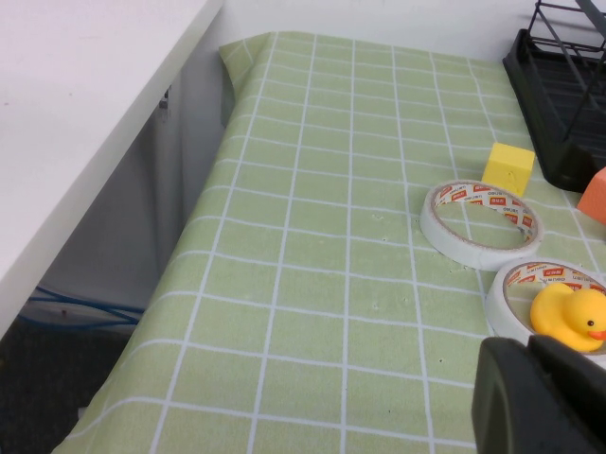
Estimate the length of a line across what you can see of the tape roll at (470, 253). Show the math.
Real size ≈ 9.0 cm
Endpoints: (422, 206), (539, 245)
Size in pixels = √((539 − 422)² + (245 − 206)²) = 123 px
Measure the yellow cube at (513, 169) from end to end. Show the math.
Real size ≈ 3.5 cm
Endpoints: (488, 160), (529, 175)
Size in pixels = √((529 − 488)² + (175 − 160)²) = 44 px
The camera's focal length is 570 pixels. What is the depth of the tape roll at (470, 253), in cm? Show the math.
Distance = focal length × real size / size in pixels = 570 × 9.0 / 123 = 41.7 cm
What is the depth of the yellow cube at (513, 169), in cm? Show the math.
Distance = focal length × real size / size in pixels = 570 × 3.5 / 44 = 45.3 cm
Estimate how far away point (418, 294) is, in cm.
39.9
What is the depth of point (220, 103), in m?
0.812
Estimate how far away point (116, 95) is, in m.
0.522
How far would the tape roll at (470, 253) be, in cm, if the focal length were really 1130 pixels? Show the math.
Distance = focal length × real size / size in pixels = 1130 × 9.0 / 123 = 82.7 cm
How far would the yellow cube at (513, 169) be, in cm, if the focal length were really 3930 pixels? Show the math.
Distance = focal length × real size / size in pixels = 3930 × 3.5 / 44 = 312.6 cm
